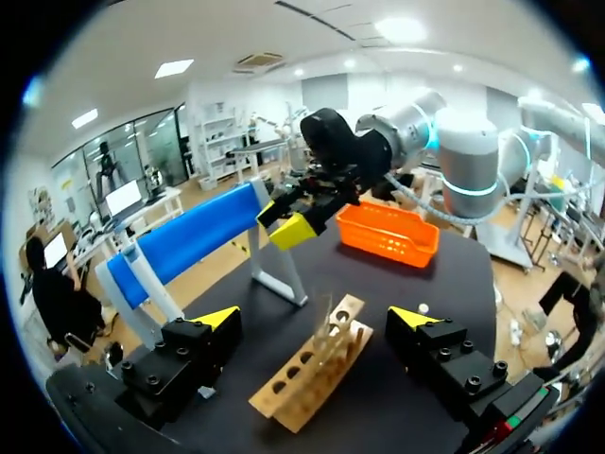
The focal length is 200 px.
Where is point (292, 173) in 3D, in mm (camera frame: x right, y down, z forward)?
(-289, -926, 2833)

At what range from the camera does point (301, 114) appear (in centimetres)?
306.3

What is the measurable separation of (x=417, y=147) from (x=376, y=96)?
5.430m

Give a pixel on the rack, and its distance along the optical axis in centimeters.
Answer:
(313, 373), 23.3 centimeters

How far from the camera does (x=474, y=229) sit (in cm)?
185.9

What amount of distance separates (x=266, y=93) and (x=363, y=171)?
19.211 ft

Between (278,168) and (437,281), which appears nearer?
(437,281)

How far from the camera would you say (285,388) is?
0.676 feet

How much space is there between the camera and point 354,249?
0.582m

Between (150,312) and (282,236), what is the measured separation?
1.850 metres

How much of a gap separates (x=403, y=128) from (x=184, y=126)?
5.901 metres

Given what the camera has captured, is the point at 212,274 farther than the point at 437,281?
Yes

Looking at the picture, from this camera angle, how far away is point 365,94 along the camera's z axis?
422.1cm

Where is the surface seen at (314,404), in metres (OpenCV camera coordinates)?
(0.003, 0.263, 0.234)

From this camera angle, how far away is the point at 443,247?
0.551 metres

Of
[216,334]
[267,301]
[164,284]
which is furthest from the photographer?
[267,301]

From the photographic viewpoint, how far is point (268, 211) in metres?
0.270

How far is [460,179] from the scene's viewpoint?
0.768 ft
